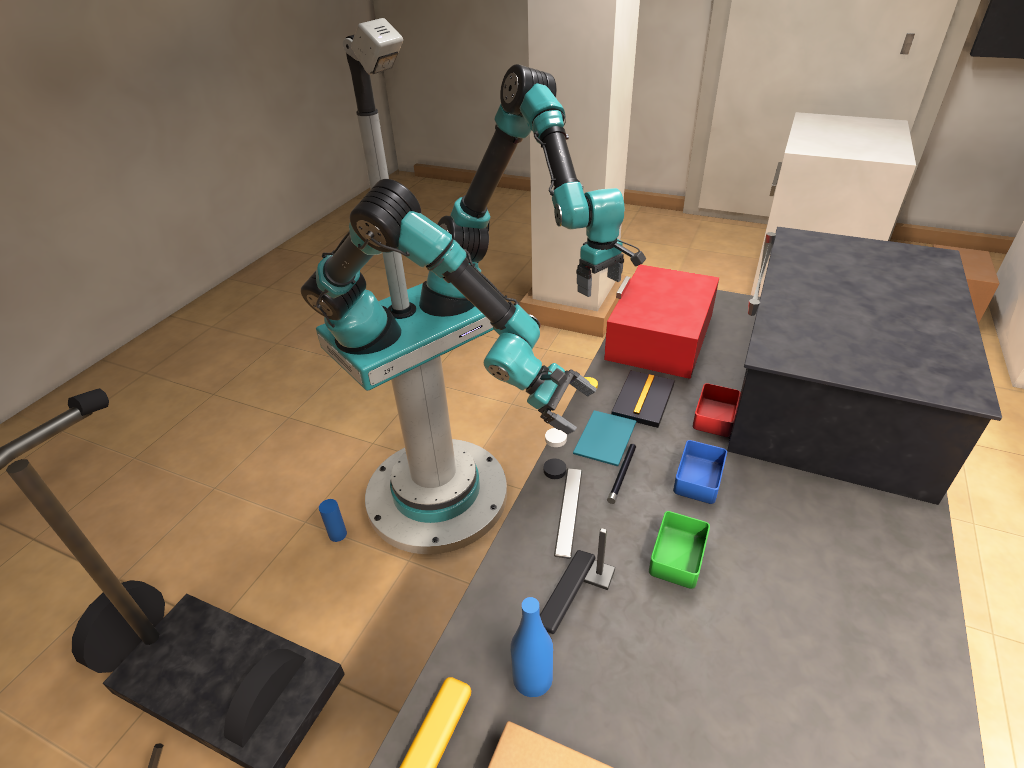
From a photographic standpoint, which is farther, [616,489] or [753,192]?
[753,192]

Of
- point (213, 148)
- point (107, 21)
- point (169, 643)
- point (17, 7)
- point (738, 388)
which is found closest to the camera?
point (738, 388)

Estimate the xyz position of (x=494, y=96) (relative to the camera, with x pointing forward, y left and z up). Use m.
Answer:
(4.469, 0.127, 2.094)

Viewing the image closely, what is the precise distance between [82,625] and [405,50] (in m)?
4.23

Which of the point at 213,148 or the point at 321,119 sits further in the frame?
the point at 321,119

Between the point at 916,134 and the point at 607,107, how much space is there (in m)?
2.17

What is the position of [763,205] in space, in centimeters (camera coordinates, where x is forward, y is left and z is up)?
(405.2, -166.1, 117.9)

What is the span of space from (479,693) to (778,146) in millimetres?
3828

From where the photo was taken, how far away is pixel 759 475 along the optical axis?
1368 mm

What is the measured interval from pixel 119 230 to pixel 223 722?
2.56 metres

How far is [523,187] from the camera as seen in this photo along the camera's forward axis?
4729mm

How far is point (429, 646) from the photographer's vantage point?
1.90 meters

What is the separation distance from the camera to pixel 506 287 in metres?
3.60

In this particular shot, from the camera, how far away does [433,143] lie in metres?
4.90

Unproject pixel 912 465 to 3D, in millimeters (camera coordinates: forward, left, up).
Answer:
(1255, -819, -167)

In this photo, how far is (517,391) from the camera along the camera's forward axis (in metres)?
2.85

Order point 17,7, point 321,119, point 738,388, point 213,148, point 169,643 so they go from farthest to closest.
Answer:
1. point 321,119
2. point 213,148
3. point 17,7
4. point 169,643
5. point 738,388

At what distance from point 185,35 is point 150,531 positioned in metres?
2.55

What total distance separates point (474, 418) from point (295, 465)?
0.77 metres

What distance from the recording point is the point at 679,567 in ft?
3.90

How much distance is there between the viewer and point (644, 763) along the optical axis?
92.9cm

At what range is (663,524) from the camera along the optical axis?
4.082 feet
